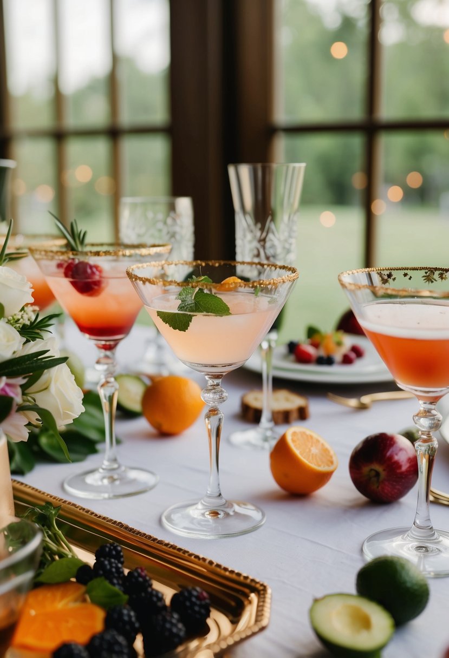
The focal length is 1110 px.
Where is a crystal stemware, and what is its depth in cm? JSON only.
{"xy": [265, 245], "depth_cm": 93.0}
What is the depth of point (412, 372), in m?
0.706
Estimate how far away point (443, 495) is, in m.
0.779
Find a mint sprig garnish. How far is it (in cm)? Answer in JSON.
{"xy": [193, 306], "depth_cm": 72.1}
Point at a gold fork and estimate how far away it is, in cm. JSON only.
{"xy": [369, 399], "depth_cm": 96.8}
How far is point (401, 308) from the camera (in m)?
0.700
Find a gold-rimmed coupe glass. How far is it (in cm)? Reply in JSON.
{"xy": [213, 349], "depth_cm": 74.8}
